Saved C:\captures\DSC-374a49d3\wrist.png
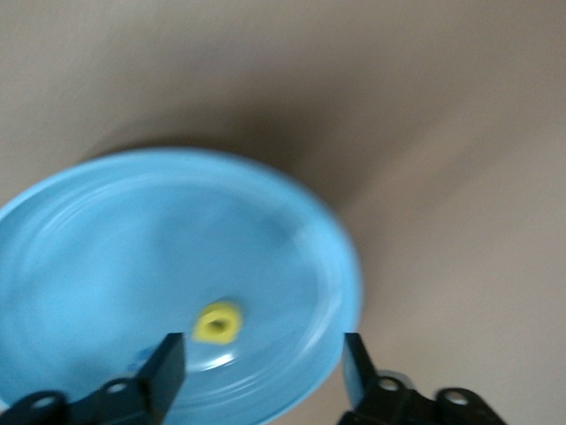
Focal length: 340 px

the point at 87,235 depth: 169 mm
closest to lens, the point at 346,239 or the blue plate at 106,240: the blue plate at 106,240
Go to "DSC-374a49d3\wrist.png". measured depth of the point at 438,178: 205 mm
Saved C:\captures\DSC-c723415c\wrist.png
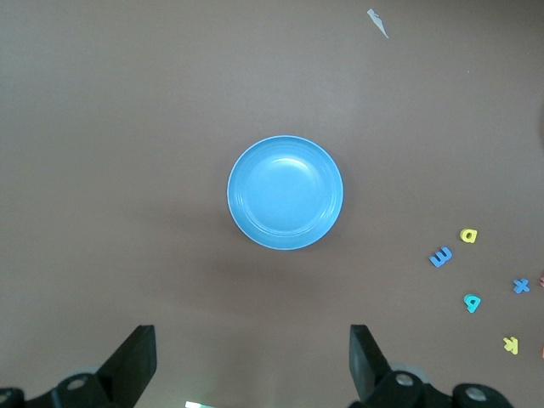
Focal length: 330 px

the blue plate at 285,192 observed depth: 579 mm
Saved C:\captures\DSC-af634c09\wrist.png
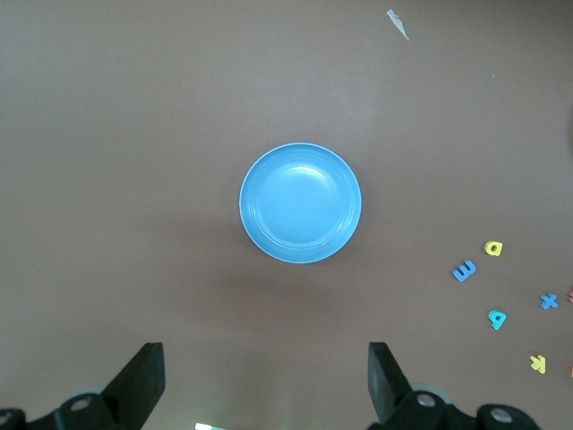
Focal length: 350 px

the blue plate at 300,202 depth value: 579 mm
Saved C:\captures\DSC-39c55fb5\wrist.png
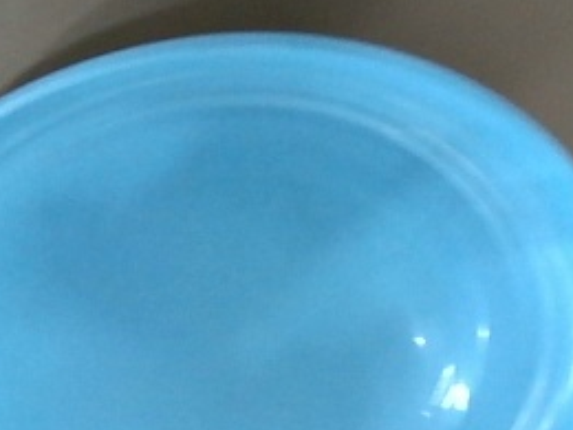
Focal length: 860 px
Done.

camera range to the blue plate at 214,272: 206 mm
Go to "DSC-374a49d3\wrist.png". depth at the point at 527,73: 188 mm
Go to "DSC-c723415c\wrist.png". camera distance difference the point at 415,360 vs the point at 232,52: 93 mm
